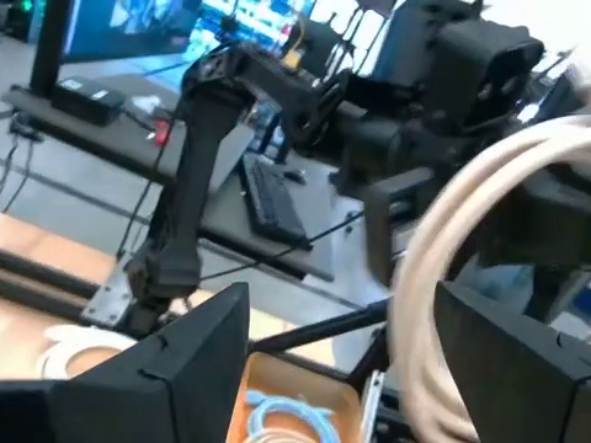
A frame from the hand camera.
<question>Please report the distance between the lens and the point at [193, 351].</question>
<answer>68 millimeters</answer>
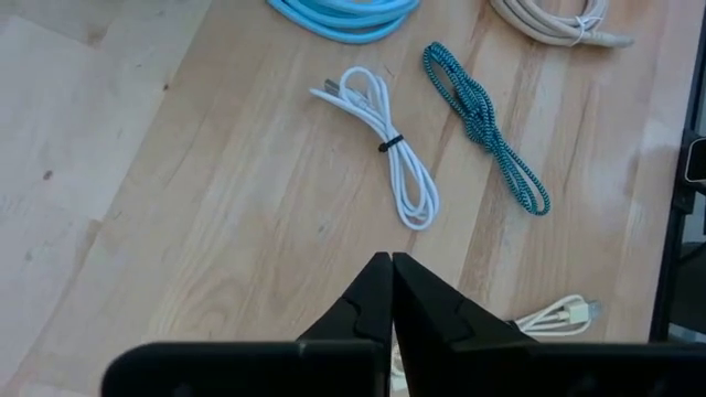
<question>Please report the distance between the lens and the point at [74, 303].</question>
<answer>204 millimeters</answer>
